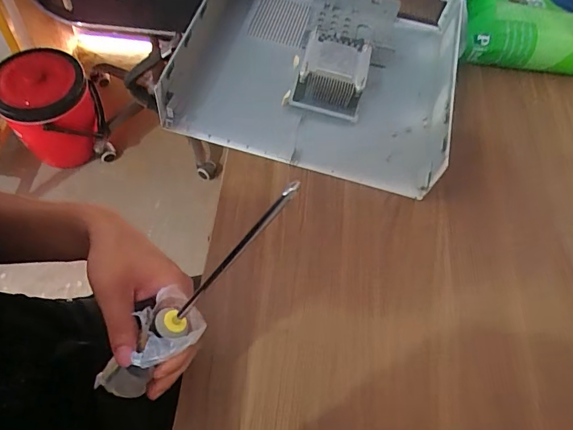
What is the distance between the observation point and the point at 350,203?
0.510 metres

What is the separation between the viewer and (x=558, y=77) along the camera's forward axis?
26.41 inches

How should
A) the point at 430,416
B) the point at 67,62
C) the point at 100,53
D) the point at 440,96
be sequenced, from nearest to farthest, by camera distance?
the point at 430,416, the point at 440,96, the point at 67,62, the point at 100,53

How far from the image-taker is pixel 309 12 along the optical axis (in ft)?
2.232

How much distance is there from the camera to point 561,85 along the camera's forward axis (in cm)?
67.1

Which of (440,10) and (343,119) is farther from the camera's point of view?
(440,10)

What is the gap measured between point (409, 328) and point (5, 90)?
41.02 inches

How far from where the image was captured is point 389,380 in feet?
1.374

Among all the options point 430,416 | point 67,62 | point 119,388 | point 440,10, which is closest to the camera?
point 119,388

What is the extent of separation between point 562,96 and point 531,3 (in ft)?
0.480

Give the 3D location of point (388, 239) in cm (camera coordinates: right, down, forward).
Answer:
(11.3, 2.8, 49.4)

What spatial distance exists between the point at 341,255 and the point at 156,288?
22.7cm

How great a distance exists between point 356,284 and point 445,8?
47.7 cm

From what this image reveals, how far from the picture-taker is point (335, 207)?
505mm

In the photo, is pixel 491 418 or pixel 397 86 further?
pixel 397 86

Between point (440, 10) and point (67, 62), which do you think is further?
point (67, 62)

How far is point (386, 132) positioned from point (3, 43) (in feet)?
3.666

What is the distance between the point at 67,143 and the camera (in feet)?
3.573

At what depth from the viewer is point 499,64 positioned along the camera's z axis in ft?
2.128

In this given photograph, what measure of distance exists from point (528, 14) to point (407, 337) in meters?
0.520

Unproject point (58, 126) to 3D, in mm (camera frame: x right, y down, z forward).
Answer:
(-560, -218, 1040)

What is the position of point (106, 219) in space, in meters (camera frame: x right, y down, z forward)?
(-0.148, 0.004, 0.348)

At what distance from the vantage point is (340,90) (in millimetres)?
553
